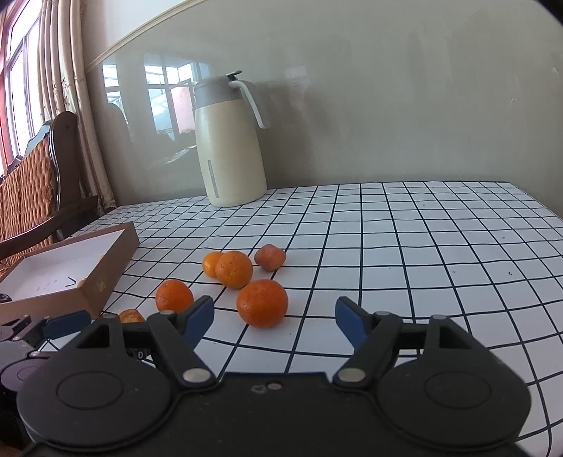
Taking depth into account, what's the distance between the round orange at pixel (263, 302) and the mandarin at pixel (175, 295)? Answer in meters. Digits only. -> 0.089
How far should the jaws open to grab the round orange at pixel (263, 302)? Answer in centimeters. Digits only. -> 4.2
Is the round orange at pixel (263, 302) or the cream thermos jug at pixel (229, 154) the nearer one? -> round orange
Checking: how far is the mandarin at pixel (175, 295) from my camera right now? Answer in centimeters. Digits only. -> 23.1
